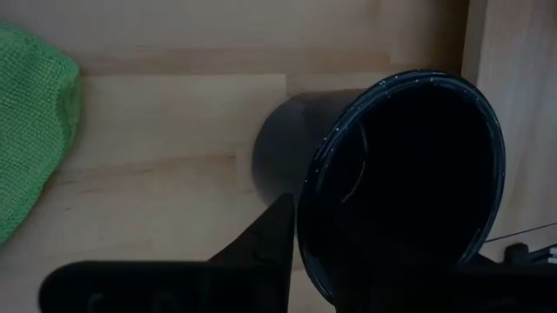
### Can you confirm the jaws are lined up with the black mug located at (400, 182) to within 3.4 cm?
No.

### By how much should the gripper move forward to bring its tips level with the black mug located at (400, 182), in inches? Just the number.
2.5

